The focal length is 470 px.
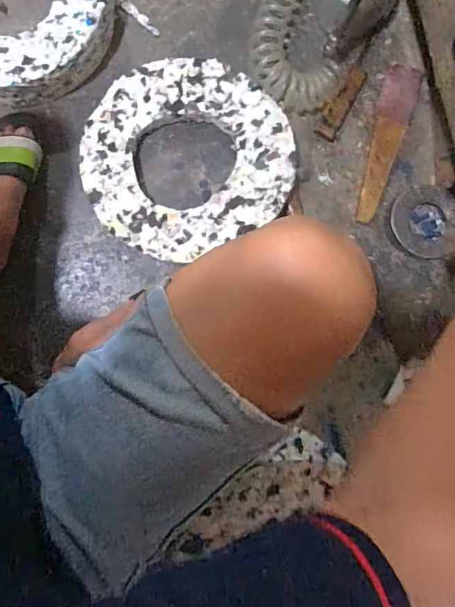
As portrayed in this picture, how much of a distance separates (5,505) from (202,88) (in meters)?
0.57

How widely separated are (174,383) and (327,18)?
0.69m

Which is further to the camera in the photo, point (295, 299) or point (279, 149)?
point (279, 149)

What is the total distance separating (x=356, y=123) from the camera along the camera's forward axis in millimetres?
727

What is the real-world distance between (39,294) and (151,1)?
523 millimetres

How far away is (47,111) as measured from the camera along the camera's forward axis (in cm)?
68.8

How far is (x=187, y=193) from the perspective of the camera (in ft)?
2.31

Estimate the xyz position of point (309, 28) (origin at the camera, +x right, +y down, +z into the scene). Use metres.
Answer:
(0.139, -0.464, 0.714)

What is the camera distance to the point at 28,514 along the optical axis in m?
0.37

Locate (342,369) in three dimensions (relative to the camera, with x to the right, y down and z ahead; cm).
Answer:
(15.7, 8.0, 70.7)

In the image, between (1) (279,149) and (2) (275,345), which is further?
(1) (279,149)

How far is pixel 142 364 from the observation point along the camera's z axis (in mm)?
343

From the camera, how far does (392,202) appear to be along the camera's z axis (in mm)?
722

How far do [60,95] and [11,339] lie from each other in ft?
1.26

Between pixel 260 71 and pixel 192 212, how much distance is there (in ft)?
0.83

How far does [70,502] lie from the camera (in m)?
0.37

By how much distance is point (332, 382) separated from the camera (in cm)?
70.5

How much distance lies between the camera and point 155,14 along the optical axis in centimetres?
70.8

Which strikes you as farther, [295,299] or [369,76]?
[369,76]

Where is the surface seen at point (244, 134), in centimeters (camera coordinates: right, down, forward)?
(2.5, -25.7, 66.4)

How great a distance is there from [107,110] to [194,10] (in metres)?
0.26
